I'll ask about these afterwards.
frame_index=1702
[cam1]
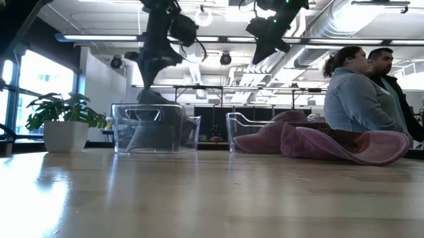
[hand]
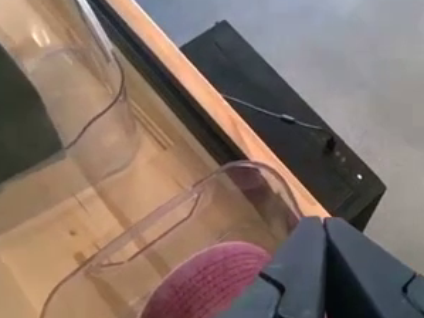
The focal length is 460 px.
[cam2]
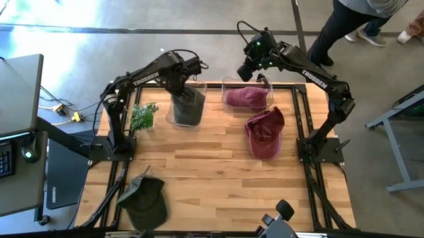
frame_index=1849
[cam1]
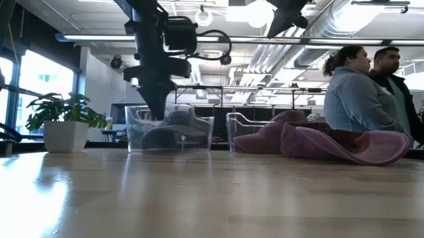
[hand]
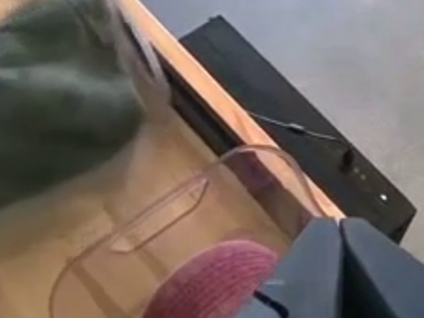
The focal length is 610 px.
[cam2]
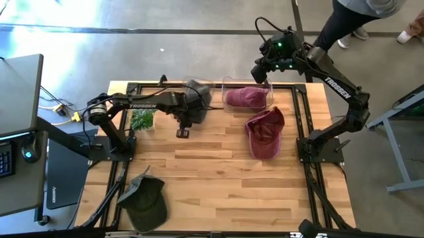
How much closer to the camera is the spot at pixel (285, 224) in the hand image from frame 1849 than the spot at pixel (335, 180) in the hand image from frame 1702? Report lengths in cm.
29.9 cm.
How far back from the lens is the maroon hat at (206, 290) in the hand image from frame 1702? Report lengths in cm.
33.0 cm.
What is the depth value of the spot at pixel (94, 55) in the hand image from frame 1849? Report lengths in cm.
42.6 cm.
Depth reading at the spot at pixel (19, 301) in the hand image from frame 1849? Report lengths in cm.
46.2 cm.
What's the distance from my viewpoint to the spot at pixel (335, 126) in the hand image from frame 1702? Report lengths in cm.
135.3 cm.
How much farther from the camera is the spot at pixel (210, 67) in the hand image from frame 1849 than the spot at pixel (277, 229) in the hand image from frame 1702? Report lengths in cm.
58.2 cm.
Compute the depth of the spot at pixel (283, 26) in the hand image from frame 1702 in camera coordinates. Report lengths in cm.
151.6 cm.
